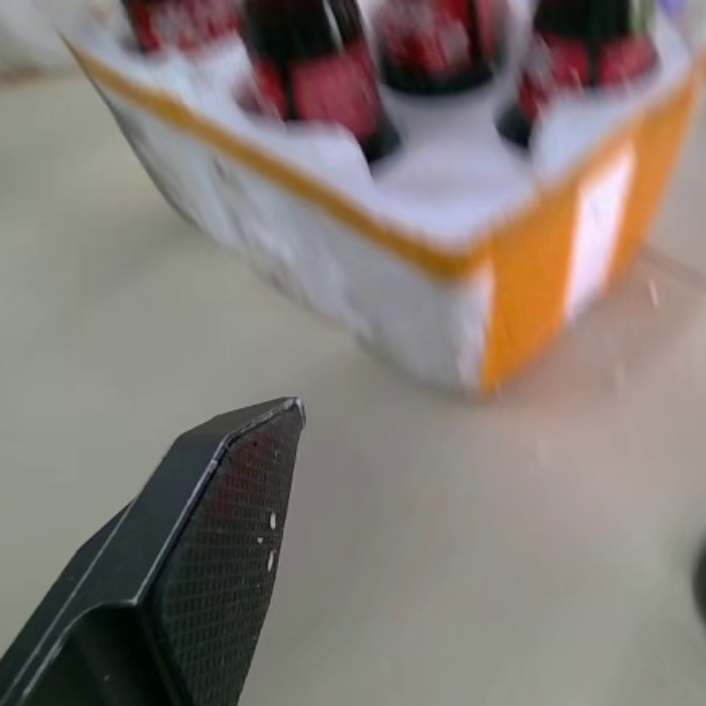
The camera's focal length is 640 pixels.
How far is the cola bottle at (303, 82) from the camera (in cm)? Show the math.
Actual size: about 4.8 cm
Opposite edges: (261, 96), (371, 62)
Size in pixels = sqrt((371 - 261)^2 + (96 - 62)^2) = 115 px
Distance = focal length * actual size / size in pixels = 640 * 4.8 / 115 = 26.7 cm
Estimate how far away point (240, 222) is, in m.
0.297
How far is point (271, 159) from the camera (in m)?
0.228
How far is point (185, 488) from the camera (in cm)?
6.8
